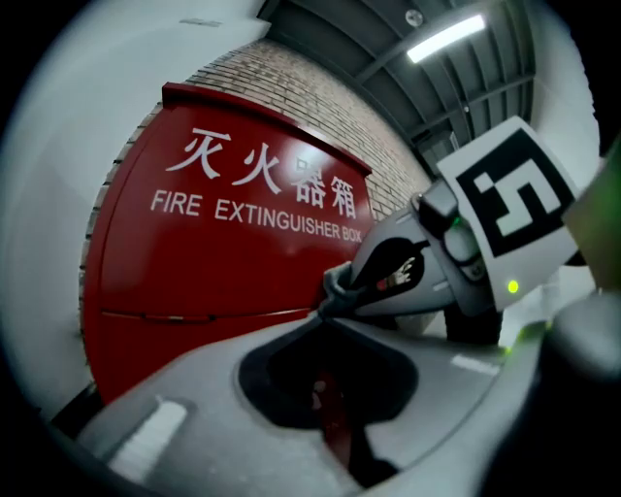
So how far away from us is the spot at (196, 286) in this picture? ~0.085 m
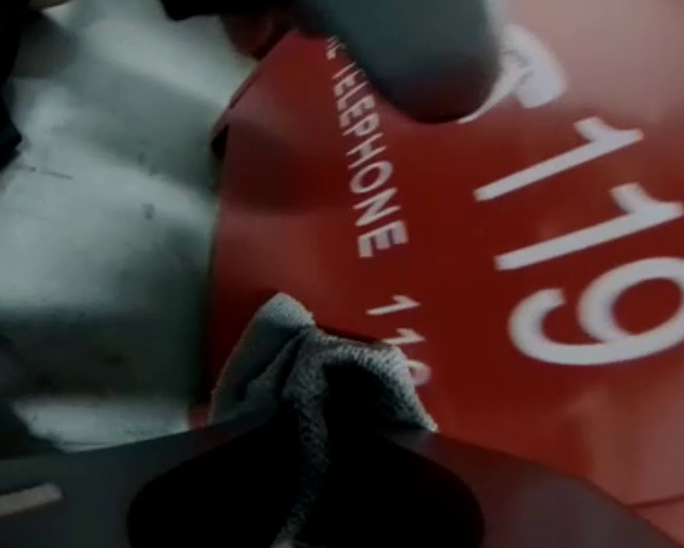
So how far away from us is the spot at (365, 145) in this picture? ~0.123 m
